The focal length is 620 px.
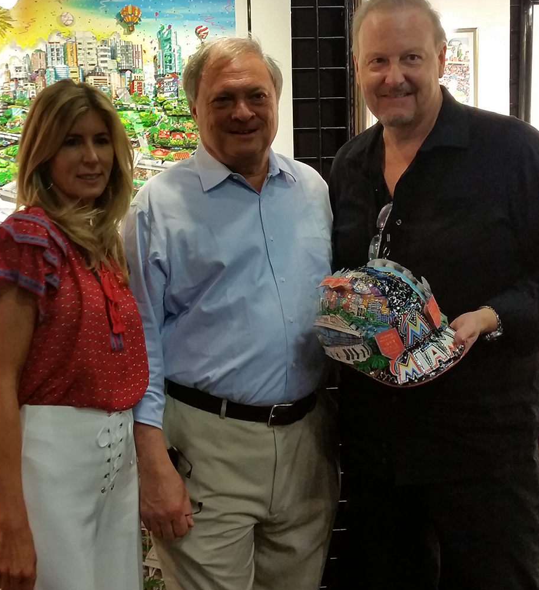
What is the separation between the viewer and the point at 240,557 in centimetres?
158

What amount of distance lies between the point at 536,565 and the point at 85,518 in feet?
3.50

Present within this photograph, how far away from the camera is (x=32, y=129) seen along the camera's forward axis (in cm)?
133

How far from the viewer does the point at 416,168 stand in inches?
59.2

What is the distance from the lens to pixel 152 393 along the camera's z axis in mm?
1488

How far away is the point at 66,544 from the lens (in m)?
1.23

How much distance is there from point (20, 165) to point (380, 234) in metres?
0.85

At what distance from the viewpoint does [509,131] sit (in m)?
1.47

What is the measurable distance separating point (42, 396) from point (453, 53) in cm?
180

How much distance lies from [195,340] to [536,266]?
0.84 meters

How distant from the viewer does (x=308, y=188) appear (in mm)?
1711

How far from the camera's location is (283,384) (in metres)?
1.53

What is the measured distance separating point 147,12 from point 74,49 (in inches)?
10.2

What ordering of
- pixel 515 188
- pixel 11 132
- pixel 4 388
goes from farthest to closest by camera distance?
1. pixel 11 132
2. pixel 515 188
3. pixel 4 388

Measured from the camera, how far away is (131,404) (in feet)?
4.50

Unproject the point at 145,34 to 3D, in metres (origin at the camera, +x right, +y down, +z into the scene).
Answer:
(-0.39, -0.83, 1.97)

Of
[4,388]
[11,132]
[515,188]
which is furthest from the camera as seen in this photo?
[11,132]

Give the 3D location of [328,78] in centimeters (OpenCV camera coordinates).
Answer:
(20, -74, 211)

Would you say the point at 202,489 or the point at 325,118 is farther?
the point at 325,118

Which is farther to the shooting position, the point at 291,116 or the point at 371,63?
the point at 291,116

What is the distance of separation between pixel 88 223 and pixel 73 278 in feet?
0.55

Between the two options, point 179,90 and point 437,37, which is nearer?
point 437,37

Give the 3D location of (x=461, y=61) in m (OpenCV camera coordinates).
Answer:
(0.68, -0.83, 2.20)
